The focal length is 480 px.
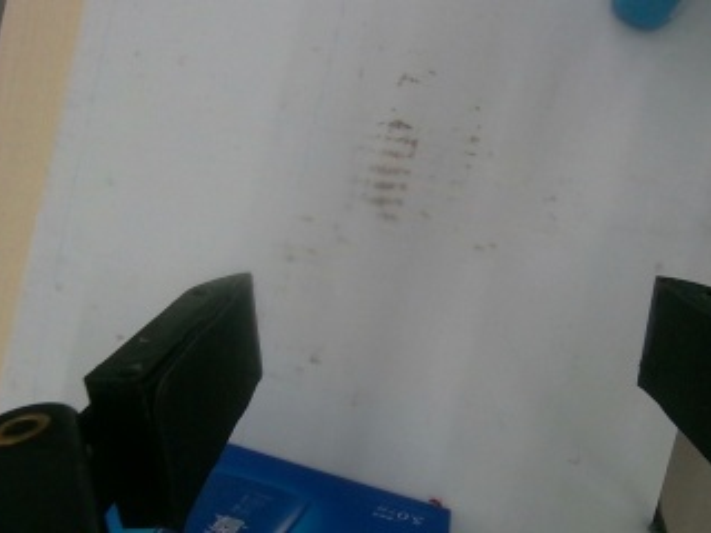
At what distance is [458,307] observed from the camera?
1.115 ft

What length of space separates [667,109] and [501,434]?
254 millimetres

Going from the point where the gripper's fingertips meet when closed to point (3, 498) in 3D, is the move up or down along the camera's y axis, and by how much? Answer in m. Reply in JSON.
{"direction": "down", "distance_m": 0.017}

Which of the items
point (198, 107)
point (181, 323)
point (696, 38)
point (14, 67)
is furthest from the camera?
point (14, 67)

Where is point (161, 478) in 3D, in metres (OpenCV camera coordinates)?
(-0.027, 0.029, 0.069)

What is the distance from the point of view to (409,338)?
348 mm

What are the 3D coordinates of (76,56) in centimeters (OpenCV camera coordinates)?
(-22.0, -16.7, 40.5)

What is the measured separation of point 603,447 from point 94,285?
0.403 m

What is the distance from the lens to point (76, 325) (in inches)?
15.96

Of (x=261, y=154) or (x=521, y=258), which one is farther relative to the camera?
(x=261, y=154)

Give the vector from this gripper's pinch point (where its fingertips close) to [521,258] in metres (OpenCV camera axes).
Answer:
(0.096, -0.013, 0.219)

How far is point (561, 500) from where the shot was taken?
0.326 metres

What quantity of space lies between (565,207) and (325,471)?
0.260 m

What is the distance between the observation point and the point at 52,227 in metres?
0.410

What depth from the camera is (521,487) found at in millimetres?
331

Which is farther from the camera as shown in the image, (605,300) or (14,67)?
(14,67)

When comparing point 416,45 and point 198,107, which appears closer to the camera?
point 416,45

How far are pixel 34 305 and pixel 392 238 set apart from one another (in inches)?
11.69

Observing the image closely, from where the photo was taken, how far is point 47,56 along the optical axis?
41.1 centimetres

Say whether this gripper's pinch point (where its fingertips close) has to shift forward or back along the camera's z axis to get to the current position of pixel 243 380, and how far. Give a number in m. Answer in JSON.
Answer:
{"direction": "back", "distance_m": 0.018}

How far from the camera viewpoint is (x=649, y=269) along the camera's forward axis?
0.313m

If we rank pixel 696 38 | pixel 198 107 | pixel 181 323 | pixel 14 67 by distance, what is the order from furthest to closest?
1. pixel 14 67
2. pixel 198 107
3. pixel 696 38
4. pixel 181 323

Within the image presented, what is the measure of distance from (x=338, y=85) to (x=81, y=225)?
0.233m

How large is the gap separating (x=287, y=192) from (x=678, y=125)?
28.0 cm

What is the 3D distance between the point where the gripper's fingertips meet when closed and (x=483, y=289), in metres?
0.235

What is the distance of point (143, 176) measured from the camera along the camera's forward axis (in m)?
0.392

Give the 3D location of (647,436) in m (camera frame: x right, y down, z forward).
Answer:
(0.202, 0.118, 0.313)
